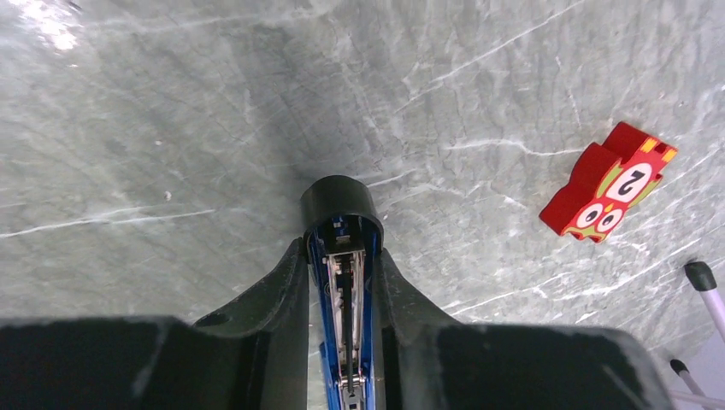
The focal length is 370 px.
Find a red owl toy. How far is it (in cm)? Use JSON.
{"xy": [615, 178], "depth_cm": 20.2}
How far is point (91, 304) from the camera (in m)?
0.157
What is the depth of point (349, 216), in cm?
14.0
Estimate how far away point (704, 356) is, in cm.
64.6
